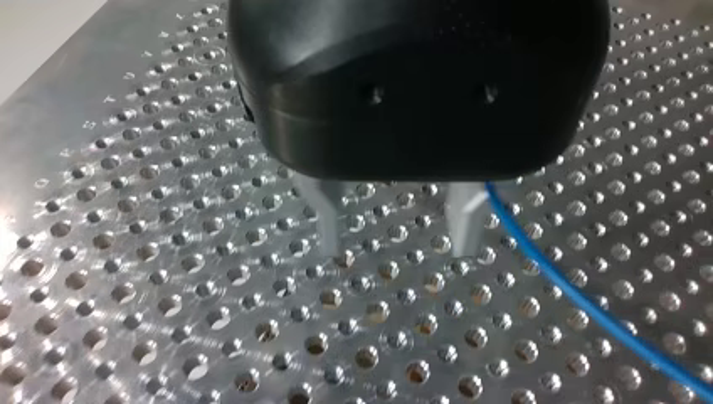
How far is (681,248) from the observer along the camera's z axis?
23.8cm

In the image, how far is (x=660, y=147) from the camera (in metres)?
0.28

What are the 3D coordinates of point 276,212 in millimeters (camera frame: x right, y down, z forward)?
(-39, -2, 234)

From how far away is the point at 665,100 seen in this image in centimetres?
30.1

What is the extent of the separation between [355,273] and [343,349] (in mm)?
34

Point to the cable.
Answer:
(587, 307)

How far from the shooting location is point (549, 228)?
240 millimetres

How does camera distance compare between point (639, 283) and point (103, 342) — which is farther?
point (639, 283)

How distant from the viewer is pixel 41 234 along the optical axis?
0.22 m

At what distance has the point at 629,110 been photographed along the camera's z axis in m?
0.29

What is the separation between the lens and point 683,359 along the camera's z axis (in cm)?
20.6

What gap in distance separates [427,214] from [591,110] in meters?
0.13

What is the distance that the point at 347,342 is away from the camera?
0.657ft

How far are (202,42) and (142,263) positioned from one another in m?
0.15

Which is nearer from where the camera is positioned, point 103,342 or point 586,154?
point 103,342

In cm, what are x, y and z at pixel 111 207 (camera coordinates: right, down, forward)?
(-11.2, -0.4, 22.9)

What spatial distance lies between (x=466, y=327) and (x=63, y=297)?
0.528 feet

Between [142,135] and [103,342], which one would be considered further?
[142,135]
